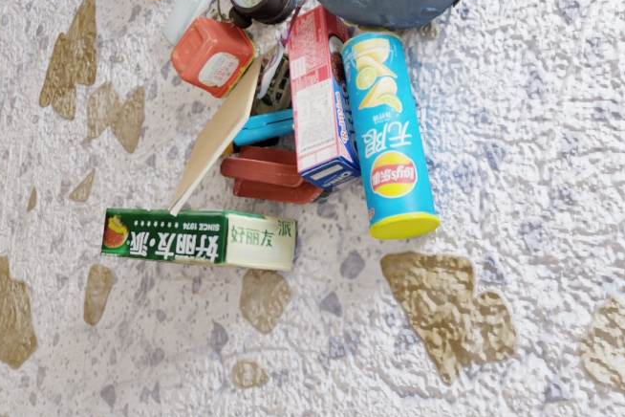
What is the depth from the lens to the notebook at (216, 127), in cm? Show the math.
Edges: (257, 82), (168, 209)
Physical span across the view ≈ 18.8 cm
Apparent span = √((257 - 168)² + (209 - 82)²) = 155 px
Focal length ≈ 880 px
Depth = focal length · physical span / apparent span = 880 · 18.8 / 155 = 106.7 cm
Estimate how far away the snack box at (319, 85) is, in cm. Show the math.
Edges: (316, 6), (331, 188)
Physical span across the view ≈ 20.3 cm
Apparent span = √((331 - 316)² + (188 - 6)²) = 183 px
Depth = focal length · physical span / apparent span = 880 · 20.3 / 183 = 97.6 cm
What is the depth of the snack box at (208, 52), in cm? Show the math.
Edges: (232, 23), (189, 83)
Physical span across the view ≈ 9.7 cm
Apparent span = √((232 - 189)² + (83 - 23)²) = 74 px
Depth = focal length · physical span / apparent span = 880 · 9.7 / 74 = 115.4 cm
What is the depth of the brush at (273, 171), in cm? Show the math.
Edges: (223, 176), (321, 188)
Physical span across the view ≈ 11.4 cm
Apparent span = √((321 - 223)² + (188 - 176)²) = 99 px
Depth = focal length · physical span / apparent span = 880 · 11.4 / 99 = 101.3 cm
